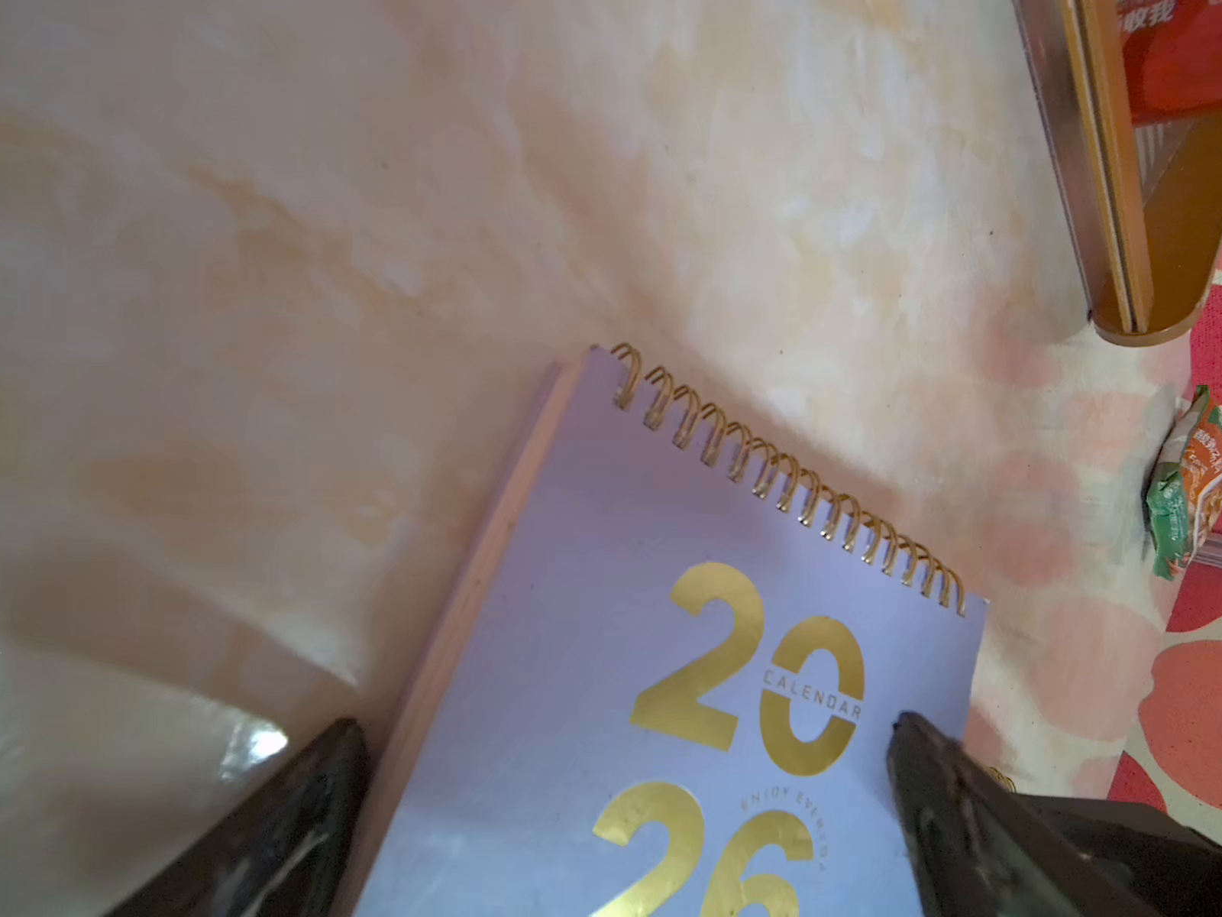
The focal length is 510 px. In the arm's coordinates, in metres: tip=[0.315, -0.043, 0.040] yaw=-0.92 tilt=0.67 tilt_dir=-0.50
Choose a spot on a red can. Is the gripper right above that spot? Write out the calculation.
Red can: pixel (1211, 55)
Spot straight below the gripper: (604, 721)
Error right in the image ≈ 0.241 m
Error up in the image ≈ 0.157 m
Image right, in the arm's axes = (cos(yaw), sin(yaw)) = (cos(-0.92), sin(-0.92)) = (0.606, -0.796)
Image up, in the arm's axes = (-sin(yaw), cos(yaw)) = (0.796, 0.606)
Move = error right · image right + error up · image up = 0.241 · (0.606, -0.796) + 0.157 · (0.796, 0.606) = (0.271, -0.097) m
Target = tip + move = (0.315, -0.043) + (0.271, -0.097) = (0.586, -0.140) m
Distance to move = √(0.271² + (-0.097)²) = 0.288 m
Lined up (within 0.02 m)? 0.288 ≥ 0.02, so no
